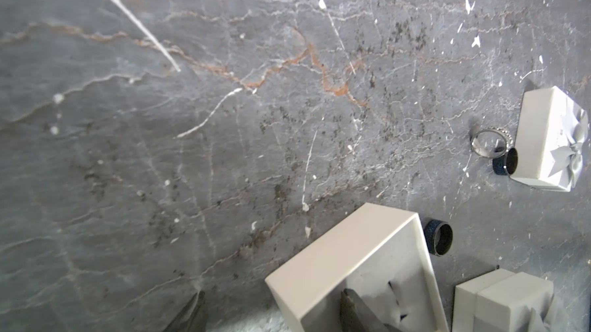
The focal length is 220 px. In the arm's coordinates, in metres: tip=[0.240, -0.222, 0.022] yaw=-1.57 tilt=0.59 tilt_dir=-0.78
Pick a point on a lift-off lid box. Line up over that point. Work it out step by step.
Lift-off lid box: pixel (334, 252)
Going straight down, the gripper lands at: (273, 306)
Gap right in the picture ~ 0.029 m
Gap up in the picture ~ 0.019 m
Picture right, in the arm's axes = (cos(yaw), sin(yaw)) = (cos(-1.57), sin(-1.57)) = (0.001, -1.000)
Picture up, in the arm's axes = (-sin(yaw), cos(yaw)) = (1.000, 0.001)
Move = gap right * picture right + gap up * picture up = 0.029 * (0.001, -1.000) + 0.019 * (1.000, 0.001) = (0.019, -0.029) m
Goal = tip + move = (0.240, -0.222) + (0.019, -0.029) = (0.259, -0.251) m
Distance to move = sqrt(0.019**2 + (-0.029)**2) = 0.035 m
Lined up to begin with (within 0.02 m)? 0.035 >= 0.02, so no
